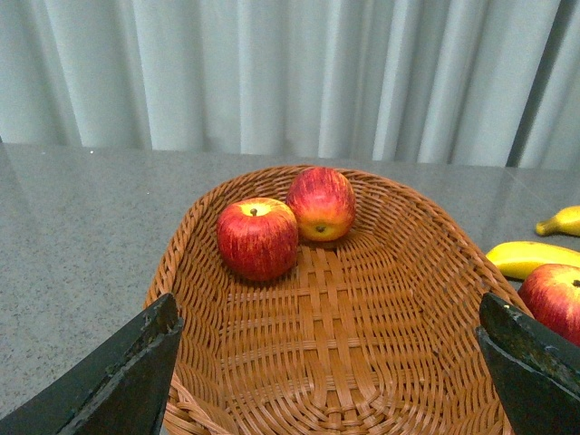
**Depth estimate for point (292, 174), please. I need it in cm. Answer in JSON.**
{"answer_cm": 41.9}

**In terms of distance to the camera, which is greater: point (420, 318) or point (311, 401)? Answer in JSON.**
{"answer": "point (420, 318)"}

**Out of point (440, 58) and point (214, 344), which is closer in? Answer in JSON.**
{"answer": "point (214, 344)"}

**Point (423, 323): more than 21 centimetres from the lens or not? Answer in JSON.**
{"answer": true}

**Distance of point (292, 174) relative to point (420, 318), in cm? Answer in JSON.**
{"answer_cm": 21.1}

**Where along the depth axis is point (418, 56), counting from the camera, in cm? Answer in JSON.**
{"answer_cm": 59.2}

